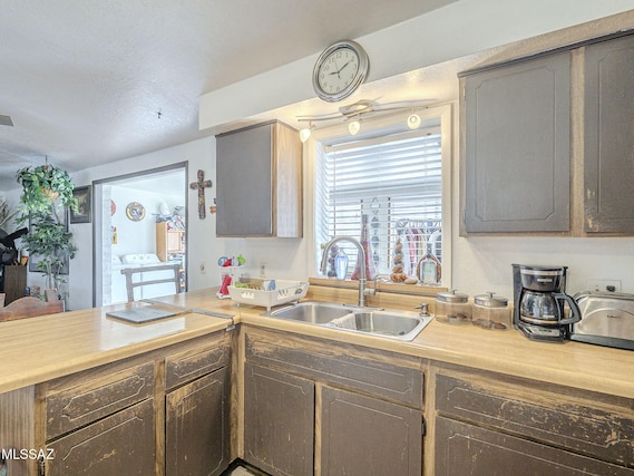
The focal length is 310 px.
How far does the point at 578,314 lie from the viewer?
118 centimetres

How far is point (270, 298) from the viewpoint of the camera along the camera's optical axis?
5.74 feet

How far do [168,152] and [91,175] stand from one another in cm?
179

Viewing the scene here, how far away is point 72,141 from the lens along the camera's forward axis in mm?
3106

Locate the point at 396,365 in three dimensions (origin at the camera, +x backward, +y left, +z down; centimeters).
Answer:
(-127, -32, 52)

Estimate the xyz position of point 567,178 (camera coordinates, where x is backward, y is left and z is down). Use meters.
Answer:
(-1.24, -0.99, -0.23)

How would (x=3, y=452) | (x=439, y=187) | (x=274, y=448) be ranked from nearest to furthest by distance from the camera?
(x=3, y=452)
(x=274, y=448)
(x=439, y=187)

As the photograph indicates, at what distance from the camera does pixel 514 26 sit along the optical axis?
1256 mm

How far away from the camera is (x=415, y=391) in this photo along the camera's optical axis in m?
1.22

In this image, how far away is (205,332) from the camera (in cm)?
151

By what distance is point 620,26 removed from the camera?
1133 millimetres

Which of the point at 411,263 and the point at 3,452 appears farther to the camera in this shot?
the point at 411,263

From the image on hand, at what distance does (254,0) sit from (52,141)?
3.01 meters

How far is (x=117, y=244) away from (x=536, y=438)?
18.7 feet

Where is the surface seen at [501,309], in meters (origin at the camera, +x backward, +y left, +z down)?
(-1.43, -0.84, 0.33)

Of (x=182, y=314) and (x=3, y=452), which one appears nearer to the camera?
(x=3, y=452)

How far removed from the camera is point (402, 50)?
1.47 meters

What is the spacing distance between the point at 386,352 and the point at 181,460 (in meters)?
1.07

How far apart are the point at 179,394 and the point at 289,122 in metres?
1.68

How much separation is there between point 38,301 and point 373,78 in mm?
2199

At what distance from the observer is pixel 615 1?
3.67ft

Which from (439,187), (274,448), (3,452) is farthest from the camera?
(439,187)

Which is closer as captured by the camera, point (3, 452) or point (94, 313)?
point (3, 452)
